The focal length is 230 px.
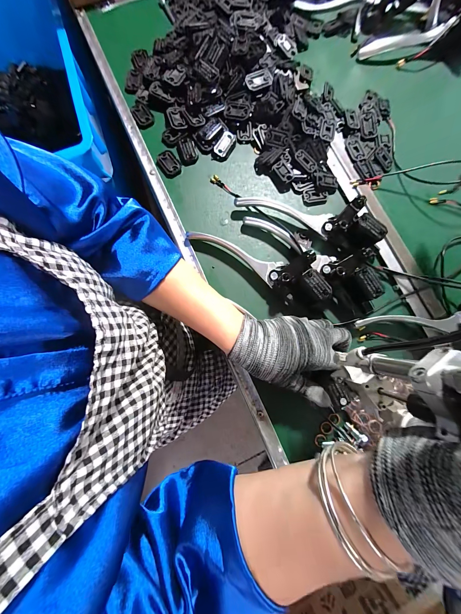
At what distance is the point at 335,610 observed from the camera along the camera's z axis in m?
0.221

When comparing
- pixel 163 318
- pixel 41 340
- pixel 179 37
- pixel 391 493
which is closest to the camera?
pixel 391 493

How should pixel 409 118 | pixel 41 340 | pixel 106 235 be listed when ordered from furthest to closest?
pixel 409 118 → pixel 106 235 → pixel 41 340

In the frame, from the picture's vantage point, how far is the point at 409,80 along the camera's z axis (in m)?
0.431

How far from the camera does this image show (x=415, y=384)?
121 mm

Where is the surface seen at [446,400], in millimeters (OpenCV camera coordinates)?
(107, 47, 115)

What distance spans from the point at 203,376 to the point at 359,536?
1.050 feet

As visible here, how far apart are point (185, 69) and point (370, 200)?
1.155 ft

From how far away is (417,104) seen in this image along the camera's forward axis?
511mm

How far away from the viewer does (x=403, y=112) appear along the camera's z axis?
533 millimetres

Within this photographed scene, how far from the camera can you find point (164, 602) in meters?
0.152

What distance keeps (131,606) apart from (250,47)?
0.643 m

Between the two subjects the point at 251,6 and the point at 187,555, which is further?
the point at 251,6

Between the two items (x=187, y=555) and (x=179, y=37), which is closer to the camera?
(x=187, y=555)

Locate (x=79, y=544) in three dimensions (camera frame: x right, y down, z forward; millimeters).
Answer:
(-96, 152, 148)

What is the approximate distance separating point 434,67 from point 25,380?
73.5 cm

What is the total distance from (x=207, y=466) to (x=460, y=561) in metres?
0.205

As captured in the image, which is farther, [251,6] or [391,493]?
[251,6]

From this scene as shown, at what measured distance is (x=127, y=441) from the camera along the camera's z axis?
0.187 metres

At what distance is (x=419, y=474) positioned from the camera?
99 mm

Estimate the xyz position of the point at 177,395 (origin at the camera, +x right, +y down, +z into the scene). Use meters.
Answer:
(-0.080, 0.134, 0.350)

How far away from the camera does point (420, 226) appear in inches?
14.33

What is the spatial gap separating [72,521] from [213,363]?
28.8cm
